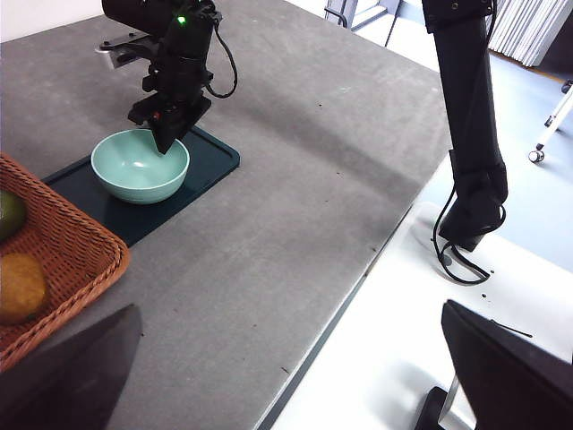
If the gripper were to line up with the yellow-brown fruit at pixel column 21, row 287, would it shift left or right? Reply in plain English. Left, as far as I can tell.
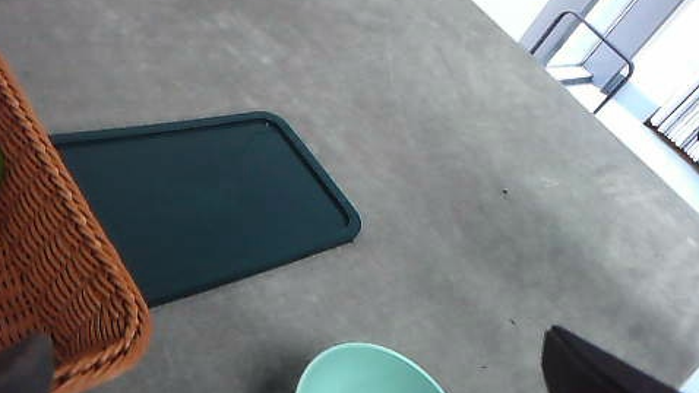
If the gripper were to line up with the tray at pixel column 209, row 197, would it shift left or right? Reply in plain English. Left, as far as I can tell.
